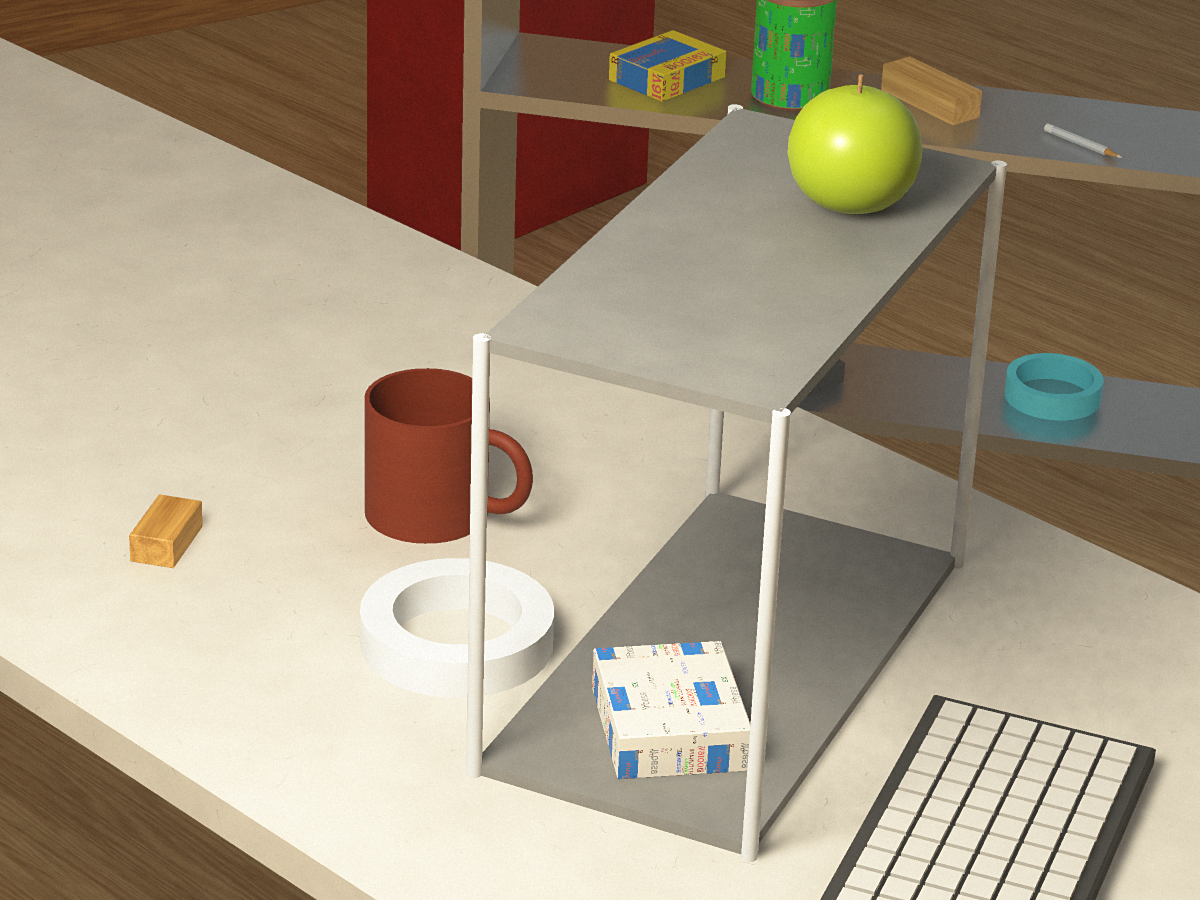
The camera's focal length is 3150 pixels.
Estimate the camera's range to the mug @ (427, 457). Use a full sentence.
Along the camera's viewing axis, the mug @ (427, 457) is 193 centimeters out.
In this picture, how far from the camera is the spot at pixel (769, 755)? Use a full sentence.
Looking through the camera, the spot at pixel (769, 755) is about 176 centimeters away.
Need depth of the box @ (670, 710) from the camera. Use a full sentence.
As far as I can tell, the box @ (670, 710) is 175 centimeters from the camera.
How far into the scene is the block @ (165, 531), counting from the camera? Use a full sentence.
The distance from the camera to the block @ (165, 531) is 192 centimeters.
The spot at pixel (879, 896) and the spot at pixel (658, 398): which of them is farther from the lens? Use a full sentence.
In this photo, of the spot at pixel (879, 896) and the spot at pixel (658, 398), the more distant one is the spot at pixel (658, 398).
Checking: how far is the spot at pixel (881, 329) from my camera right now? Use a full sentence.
The distance between the lens and the spot at pixel (881, 329) is 389 centimeters.
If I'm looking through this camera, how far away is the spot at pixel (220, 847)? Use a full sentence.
In camera coordinates, the spot at pixel (220, 847) has a depth of 293 centimeters.
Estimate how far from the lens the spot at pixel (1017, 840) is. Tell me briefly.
The spot at pixel (1017, 840) sits 169 centimeters from the camera.
